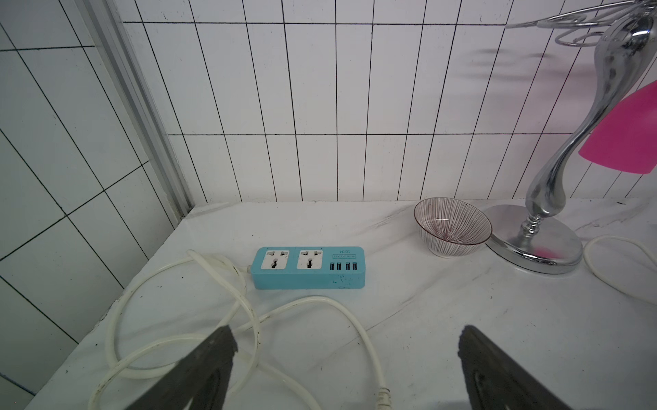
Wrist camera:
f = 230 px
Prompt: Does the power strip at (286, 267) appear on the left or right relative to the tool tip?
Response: left

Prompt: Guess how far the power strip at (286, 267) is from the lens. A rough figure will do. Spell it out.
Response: thirty-one centimetres

